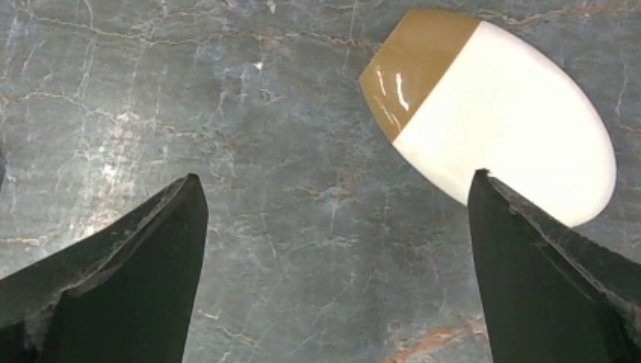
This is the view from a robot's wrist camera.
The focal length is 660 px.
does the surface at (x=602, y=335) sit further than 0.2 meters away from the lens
No.
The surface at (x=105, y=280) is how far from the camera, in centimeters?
9.0 centimeters.
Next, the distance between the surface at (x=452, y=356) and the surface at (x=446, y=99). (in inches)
3.8 inches.
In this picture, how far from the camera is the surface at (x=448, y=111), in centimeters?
22.7 centimeters.
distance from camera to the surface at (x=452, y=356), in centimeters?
25.1 centimeters.
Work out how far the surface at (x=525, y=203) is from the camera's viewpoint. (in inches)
4.8 inches.
